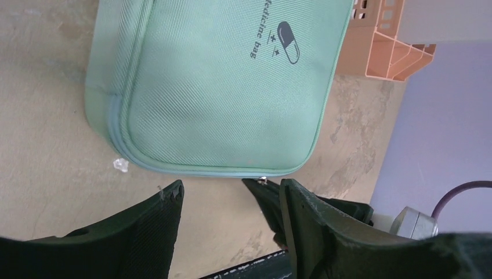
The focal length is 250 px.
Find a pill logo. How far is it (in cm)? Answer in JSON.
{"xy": [284, 31], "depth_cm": 21.7}
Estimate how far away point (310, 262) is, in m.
0.098
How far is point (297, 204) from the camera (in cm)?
12.3
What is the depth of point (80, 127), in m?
0.222
